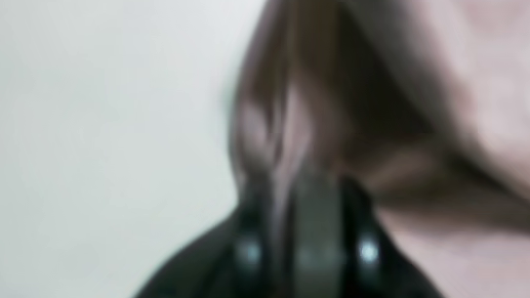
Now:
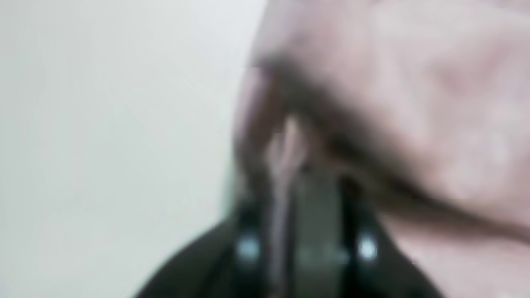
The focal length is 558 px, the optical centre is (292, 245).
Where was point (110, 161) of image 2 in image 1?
[18, 184]
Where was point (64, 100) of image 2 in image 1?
out of view
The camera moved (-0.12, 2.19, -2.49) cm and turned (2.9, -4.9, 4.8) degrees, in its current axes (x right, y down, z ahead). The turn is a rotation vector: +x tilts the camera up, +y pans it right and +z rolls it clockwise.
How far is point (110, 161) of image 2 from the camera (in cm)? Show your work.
Same point in image 1: (18, 184)
Lens distortion: small
Without the rotation = (18, 184) rotated by (-2.9, 4.9, -4.8) degrees = (73, 234)
Disparity in y = 234 - 161 = 73 px
Pixels from centre = 234 - 245 = -11 px
Depth = (focal length * move down - pixels from centre * move ahead) / disparity = (558 * 2.19 - (-11) * (-2.49)) / 73 = (1222.02 - 27.39) / 73 = 1194.63 / 73 = 16.4 cm
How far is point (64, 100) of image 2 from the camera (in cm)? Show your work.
Same point in image 1: out of view, so can't triangulate
Depth: about 16.4 cm
